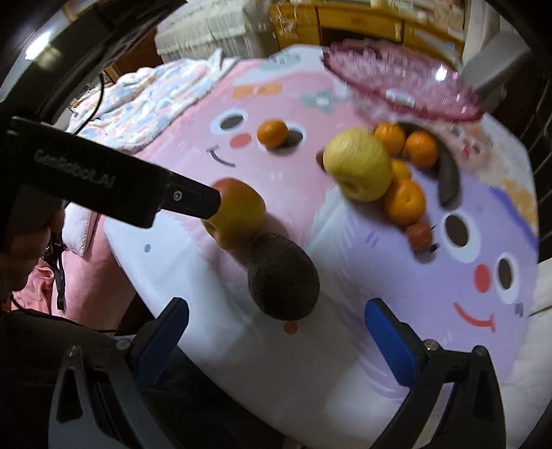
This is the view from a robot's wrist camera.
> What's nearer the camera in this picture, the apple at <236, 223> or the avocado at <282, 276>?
avocado
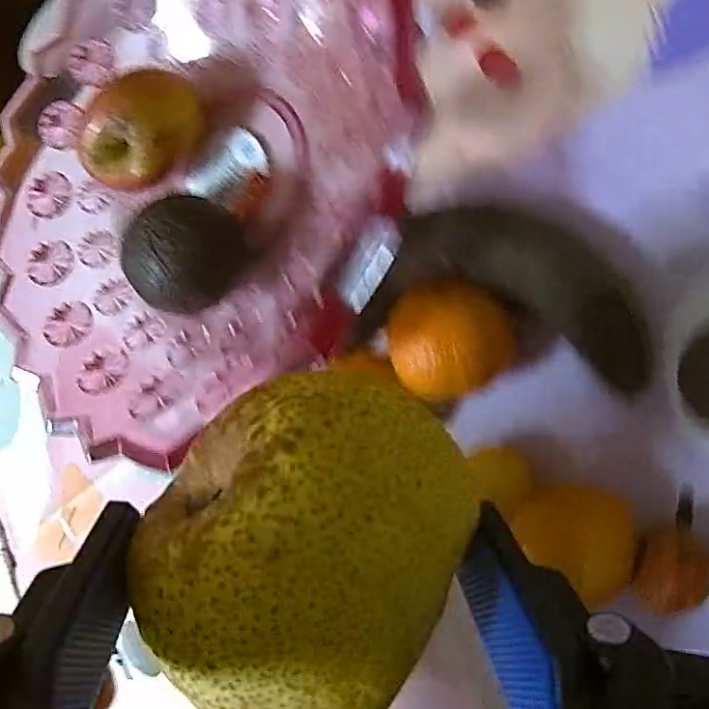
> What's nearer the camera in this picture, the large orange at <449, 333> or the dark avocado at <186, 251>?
large orange
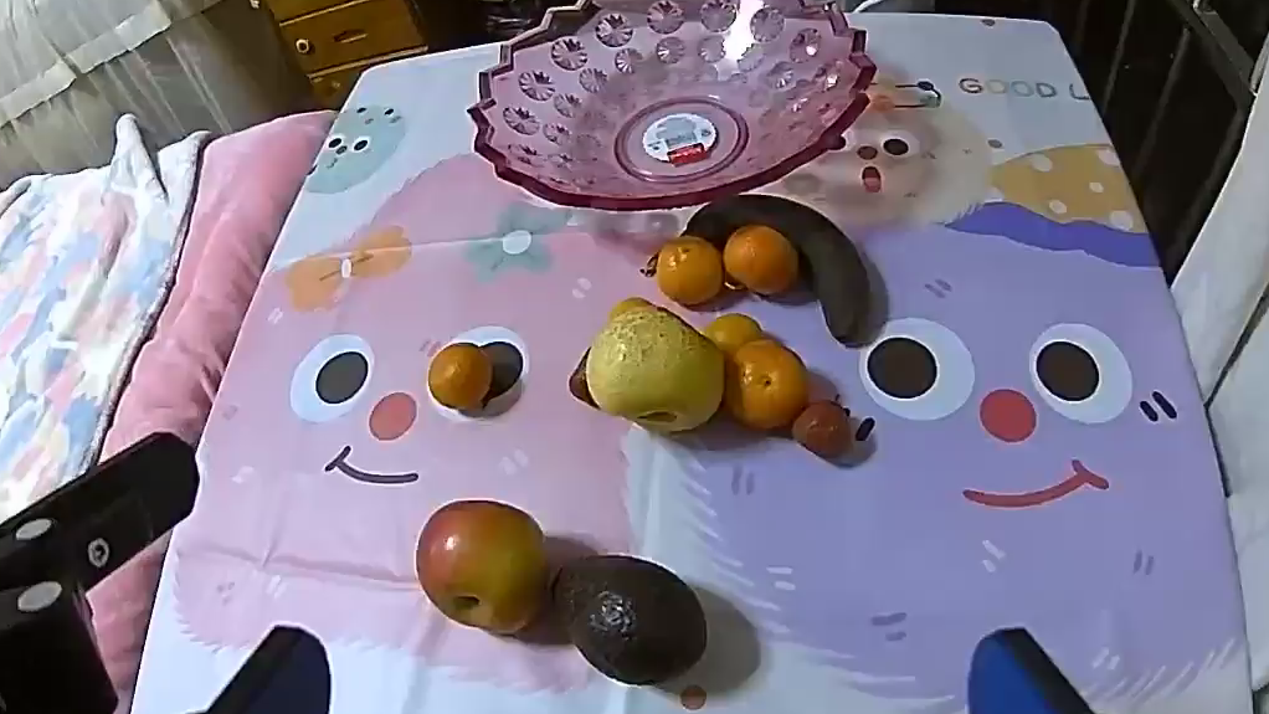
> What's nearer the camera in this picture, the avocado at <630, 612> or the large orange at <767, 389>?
avocado
